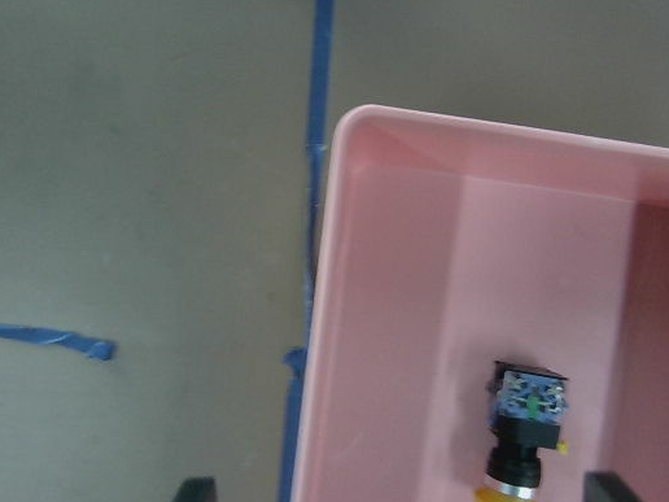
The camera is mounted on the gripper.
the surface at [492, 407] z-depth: 316 mm
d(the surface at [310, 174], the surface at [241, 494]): 184 mm
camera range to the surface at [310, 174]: 330 mm
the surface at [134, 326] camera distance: 335 mm
